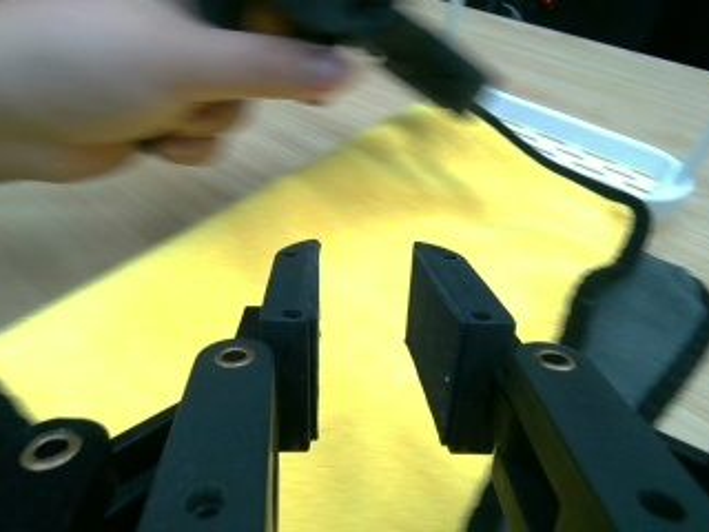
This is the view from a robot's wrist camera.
Between the point at [109, 338] and the point at [360, 209], the nearer to the camera turns out to be the point at [109, 338].
Between the point at [450, 131] and the point at [9, 318], the nearer to the camera turns out to be the point at [9, 318].
Between the point at [173, 295] and the point at [422, 213], the nearer to the camera turns out to be the point at [173, 295].
